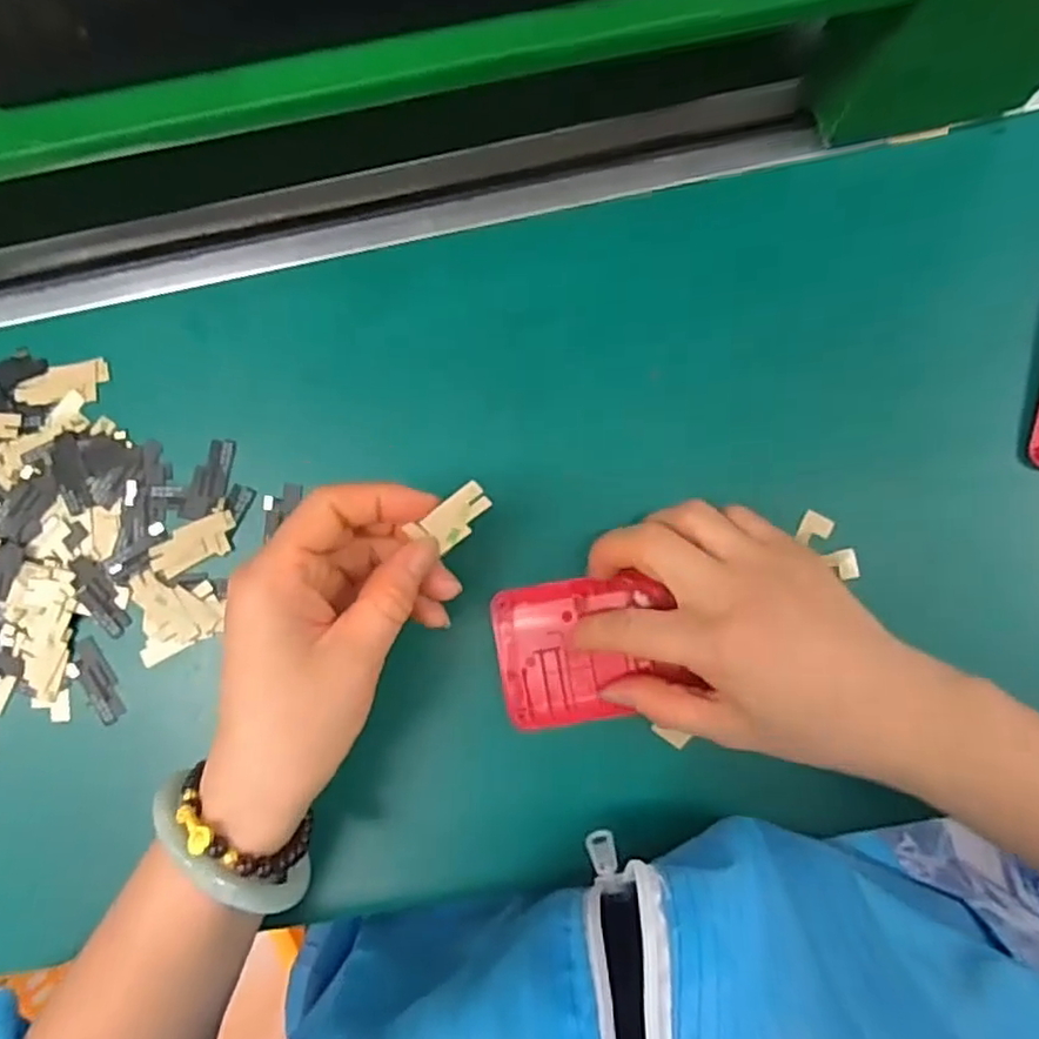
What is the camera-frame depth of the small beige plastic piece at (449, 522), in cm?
27.3
